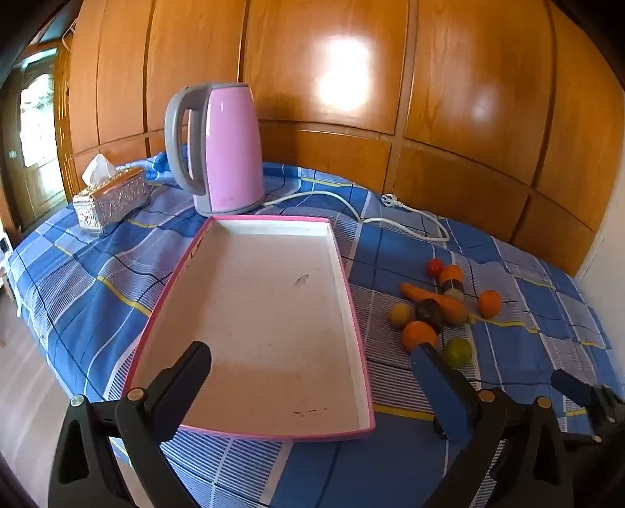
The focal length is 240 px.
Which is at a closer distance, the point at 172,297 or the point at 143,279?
the point at 172,297

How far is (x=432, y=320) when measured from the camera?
0.224 meters

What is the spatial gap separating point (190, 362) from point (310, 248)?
0.872 ft

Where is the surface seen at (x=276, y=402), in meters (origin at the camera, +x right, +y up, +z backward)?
(-0.026, -0.102, -0.167)

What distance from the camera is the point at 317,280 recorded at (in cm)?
28.5

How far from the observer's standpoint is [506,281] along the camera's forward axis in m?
0.321

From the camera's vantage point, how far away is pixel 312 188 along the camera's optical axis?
1.724ft

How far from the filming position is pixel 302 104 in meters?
0.444

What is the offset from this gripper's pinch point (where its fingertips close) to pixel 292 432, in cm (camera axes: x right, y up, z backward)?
(-1.3, -8.3, -1.7)

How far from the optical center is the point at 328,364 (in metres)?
0.199

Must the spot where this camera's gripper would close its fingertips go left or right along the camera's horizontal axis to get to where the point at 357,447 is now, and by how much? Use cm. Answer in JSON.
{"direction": "right", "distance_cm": 3.6}

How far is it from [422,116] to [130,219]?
2.170ft

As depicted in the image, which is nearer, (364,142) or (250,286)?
(250,286)

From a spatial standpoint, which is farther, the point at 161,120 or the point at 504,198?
the point at 161,120

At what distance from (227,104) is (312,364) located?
375mm

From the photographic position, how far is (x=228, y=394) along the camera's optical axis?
16.7 cm

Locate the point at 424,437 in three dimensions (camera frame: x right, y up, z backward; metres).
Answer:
(0.094, -0.136, -0.146)

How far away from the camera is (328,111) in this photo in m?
0.443

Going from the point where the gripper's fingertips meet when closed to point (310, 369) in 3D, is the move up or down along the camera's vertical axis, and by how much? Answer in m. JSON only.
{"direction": "down", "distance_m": 0.049}

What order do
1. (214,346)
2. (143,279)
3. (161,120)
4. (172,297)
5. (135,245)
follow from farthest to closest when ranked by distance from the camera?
(161,120), (135,245), (143,279), (172,297), (214,346)

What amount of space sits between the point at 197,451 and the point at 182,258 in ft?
0.683

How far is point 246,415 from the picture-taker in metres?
0.155

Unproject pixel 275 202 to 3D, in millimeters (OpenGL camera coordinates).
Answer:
(-67, 134, -448)

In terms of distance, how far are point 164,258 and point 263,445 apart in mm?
270

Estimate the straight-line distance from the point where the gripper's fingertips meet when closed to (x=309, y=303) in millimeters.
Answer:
126

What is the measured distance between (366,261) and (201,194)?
289mm

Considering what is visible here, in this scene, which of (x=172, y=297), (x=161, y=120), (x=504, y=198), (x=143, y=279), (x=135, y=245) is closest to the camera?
(x=172, y=297)
